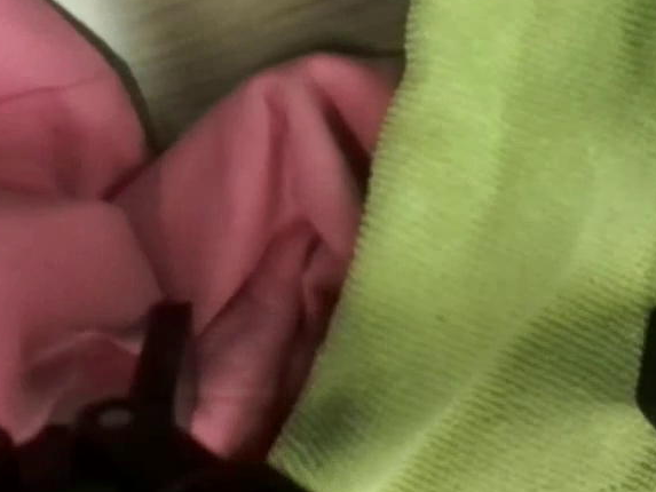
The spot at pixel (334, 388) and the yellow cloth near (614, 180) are 6.0 centimetres apart.
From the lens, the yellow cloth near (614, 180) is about 14.9 centimetres away.
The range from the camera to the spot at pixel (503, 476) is 16.3 centimetres.
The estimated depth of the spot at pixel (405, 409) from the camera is 14.8 centimetres.
